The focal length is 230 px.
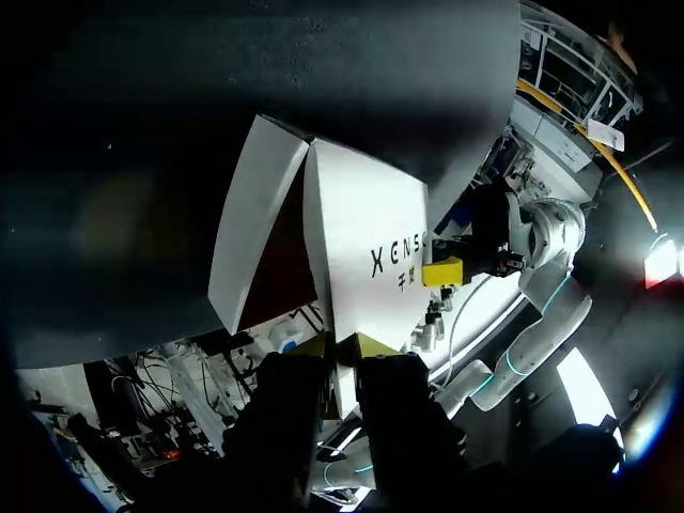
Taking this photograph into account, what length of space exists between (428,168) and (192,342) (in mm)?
1222

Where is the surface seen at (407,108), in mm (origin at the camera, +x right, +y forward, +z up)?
(60, 176, 134)

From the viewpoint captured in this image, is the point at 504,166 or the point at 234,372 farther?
the point at 504,166

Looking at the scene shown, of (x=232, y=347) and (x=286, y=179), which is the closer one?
(x=286, y=179)

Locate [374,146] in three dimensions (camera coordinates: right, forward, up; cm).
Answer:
(2.8, 18.7, 9.4)

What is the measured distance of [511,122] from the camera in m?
2.691

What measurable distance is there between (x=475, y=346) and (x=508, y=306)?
1148 millimetres

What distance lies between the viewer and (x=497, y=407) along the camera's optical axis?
2.024 meters

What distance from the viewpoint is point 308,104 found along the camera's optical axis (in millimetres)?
113

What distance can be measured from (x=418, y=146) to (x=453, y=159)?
0.574ft

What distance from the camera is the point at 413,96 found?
0.167 meters

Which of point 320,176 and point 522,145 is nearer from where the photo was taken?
point 320,176

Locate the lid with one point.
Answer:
(363, 224)

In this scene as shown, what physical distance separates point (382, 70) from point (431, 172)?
9.12 inches

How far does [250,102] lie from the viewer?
0.292 feet

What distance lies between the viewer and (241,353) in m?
2.245

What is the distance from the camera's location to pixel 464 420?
274.7cm

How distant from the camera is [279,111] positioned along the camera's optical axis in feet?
0.344
